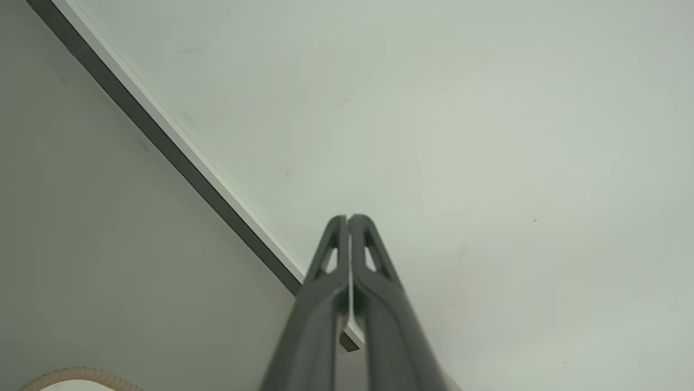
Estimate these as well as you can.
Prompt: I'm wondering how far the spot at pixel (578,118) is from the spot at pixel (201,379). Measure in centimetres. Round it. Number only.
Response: 79

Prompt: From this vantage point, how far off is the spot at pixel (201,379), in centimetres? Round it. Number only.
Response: 59

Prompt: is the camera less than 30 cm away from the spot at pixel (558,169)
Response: No.

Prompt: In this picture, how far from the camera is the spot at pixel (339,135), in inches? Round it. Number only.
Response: 26

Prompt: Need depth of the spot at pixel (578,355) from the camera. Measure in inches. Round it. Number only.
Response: 38

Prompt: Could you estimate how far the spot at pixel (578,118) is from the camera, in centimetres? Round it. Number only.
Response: 60

